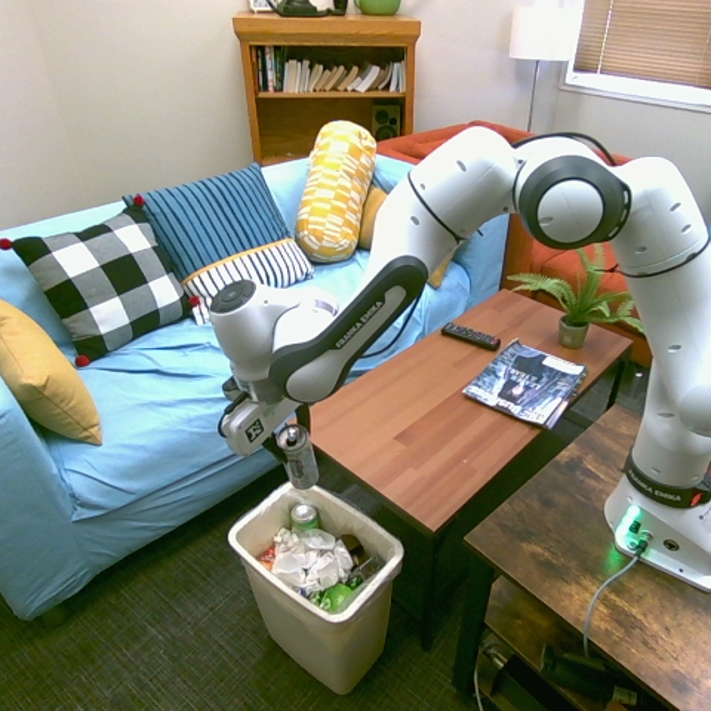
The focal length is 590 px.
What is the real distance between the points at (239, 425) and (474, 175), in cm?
49.5
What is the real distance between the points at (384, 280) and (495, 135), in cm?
21.4
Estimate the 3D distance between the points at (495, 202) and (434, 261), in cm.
10.2
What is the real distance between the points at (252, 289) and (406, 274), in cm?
22.7
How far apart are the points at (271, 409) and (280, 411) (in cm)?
2.2
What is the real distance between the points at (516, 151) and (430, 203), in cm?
11.9
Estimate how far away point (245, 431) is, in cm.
89.6
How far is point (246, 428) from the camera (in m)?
0.896
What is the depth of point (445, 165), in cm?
69.1
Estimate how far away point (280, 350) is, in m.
0.771
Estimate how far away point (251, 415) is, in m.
0.894
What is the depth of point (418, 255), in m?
0.718
